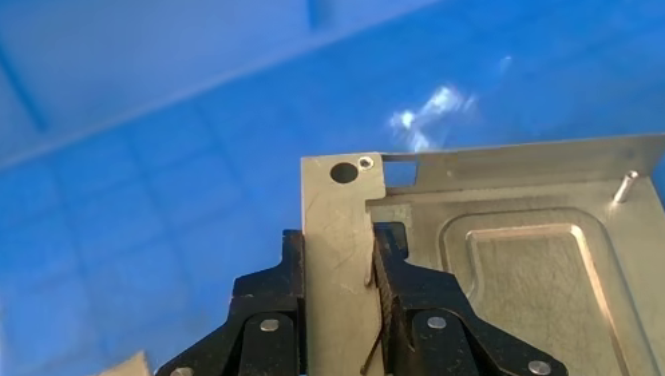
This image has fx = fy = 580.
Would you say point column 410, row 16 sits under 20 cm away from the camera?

No.

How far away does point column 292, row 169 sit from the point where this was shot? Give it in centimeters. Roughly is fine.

Its depth is about 31 cm.

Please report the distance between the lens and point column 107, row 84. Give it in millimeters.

Maybe 325 mm.

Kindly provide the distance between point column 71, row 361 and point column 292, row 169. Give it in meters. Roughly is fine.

About 0.14 m apart.

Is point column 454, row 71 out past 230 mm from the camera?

Yes.

